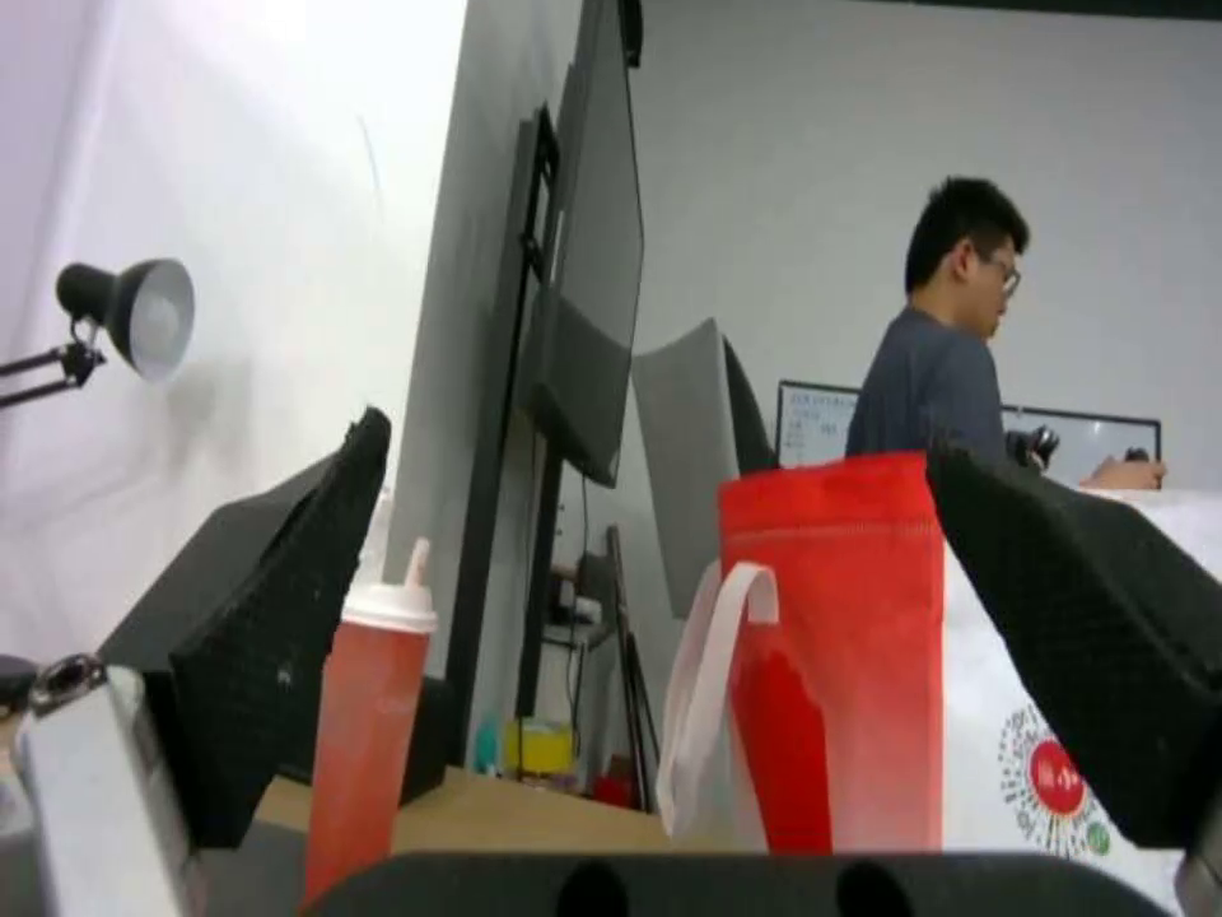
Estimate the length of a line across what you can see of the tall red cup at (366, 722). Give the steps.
True size ≈ 6.8 cm
Edges: (320, 713), (411, 732)
Size in pixels = √((411 − 320)² + (732 − 713)²) = 93 px
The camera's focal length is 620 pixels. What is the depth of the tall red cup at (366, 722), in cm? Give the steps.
Distance = focal length × true size ÷ size in pixels = 620 × 6.8 ÷ 93 = 45.3 cm
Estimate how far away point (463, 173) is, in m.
0.990
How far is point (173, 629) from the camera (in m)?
0.074
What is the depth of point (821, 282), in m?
2.761
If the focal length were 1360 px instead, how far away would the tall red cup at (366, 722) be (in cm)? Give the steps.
Distance = focal length × true size ÷ size in pixels = 1360 × 6.8 ÷ 93 = 99.4 cm
